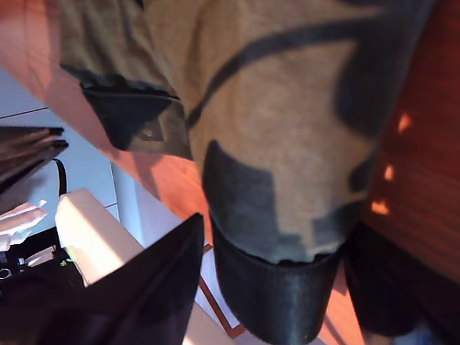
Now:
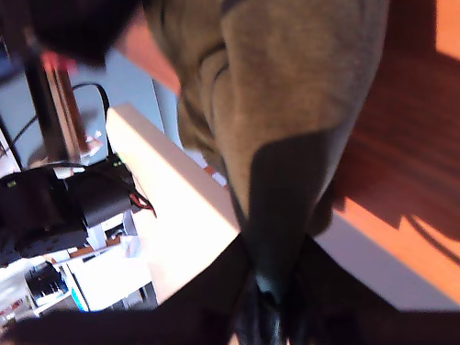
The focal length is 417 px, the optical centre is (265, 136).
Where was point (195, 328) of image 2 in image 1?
on the gripper
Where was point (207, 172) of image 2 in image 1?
hidden
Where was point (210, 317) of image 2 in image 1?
on the gripper
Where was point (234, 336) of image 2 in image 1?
on the gripper
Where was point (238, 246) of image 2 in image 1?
on the gripper
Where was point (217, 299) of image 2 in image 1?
on the gripper
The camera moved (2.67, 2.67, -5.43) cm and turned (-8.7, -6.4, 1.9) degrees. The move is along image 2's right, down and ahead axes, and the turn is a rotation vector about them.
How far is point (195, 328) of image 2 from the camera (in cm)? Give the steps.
In image 1: it moves with the camera, so can't triangulate
Depth by eye ≈ 5.5 cm
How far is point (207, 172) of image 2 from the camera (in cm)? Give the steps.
In image 1: hidden, so can't triangulate
Depth by eye ≈ 36.8 cm
